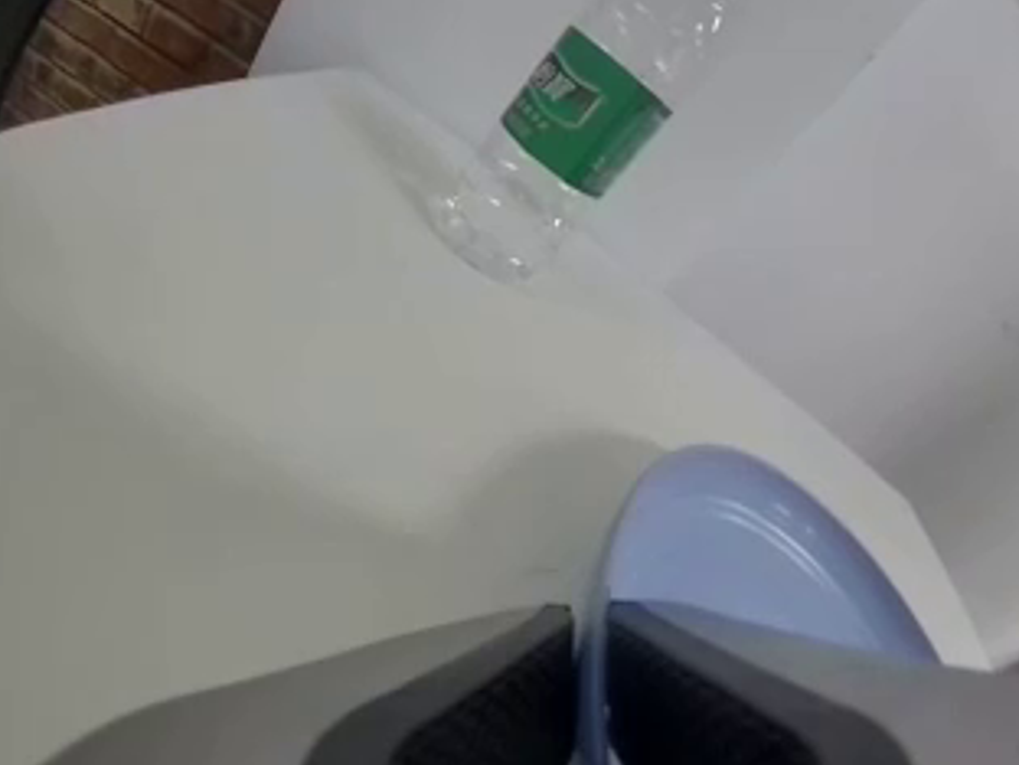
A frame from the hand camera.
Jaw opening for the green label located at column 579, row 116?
The green label located at column 579, row 116: about 2.2 inches.
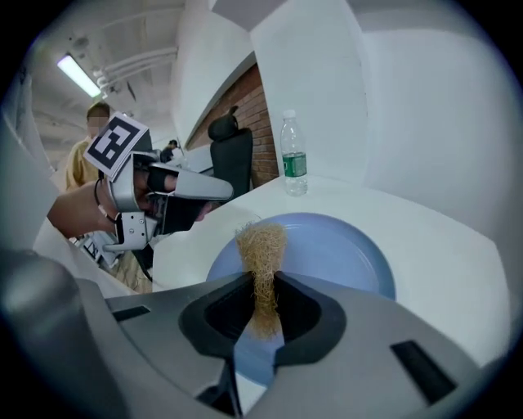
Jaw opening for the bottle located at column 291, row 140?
The bottle located at column 291, row 140: about 2.3 inches.
